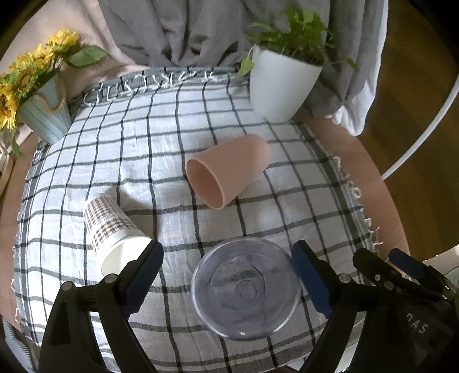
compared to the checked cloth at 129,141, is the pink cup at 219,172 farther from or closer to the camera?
closer
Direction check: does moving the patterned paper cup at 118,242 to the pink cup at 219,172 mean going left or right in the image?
right
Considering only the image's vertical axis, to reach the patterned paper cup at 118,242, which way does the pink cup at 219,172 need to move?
down
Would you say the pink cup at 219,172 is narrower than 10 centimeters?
yes
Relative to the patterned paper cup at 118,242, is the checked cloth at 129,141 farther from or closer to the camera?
farther
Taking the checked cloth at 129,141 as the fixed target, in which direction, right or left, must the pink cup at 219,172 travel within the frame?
left
